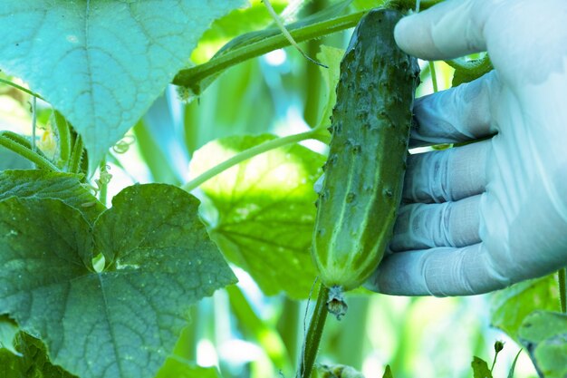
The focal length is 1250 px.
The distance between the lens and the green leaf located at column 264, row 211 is 0.668 m.
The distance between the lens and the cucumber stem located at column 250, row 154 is 0.592 m.
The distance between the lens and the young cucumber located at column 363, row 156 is 0.501 m.
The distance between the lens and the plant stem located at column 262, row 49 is 0.543 m.
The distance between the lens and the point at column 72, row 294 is 0.472 m.
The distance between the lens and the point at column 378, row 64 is 0.517 m.
